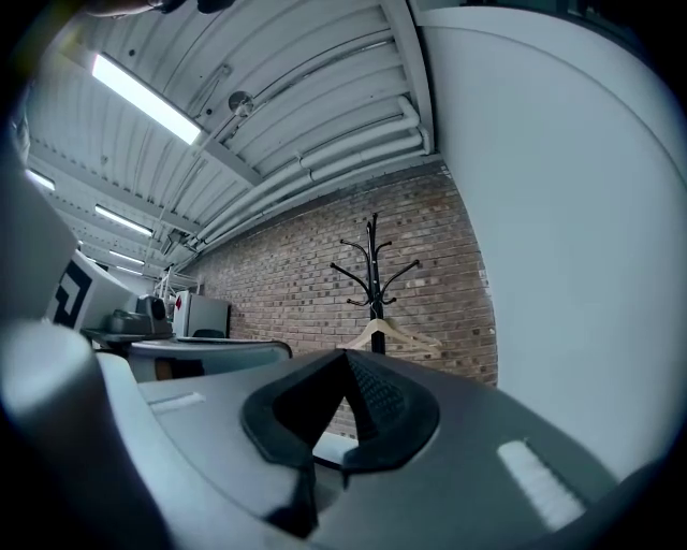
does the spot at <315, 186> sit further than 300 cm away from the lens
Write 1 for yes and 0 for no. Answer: 0
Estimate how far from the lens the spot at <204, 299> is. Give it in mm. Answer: Measured from the camera, the spot at <204, 299> is 1511 mm away.
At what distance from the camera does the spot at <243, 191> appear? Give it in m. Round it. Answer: The camera sees the spot at <243, 191> at a depth of 1.81 m.
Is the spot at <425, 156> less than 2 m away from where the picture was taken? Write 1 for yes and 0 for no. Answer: 1
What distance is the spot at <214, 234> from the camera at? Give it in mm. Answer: The spot at <214, 234> appears at a camera distance of 2057 mm.
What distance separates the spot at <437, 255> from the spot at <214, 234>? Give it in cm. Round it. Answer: The distance from the spot at <437, 255> to the spot at <214, 234> is 290 cm.
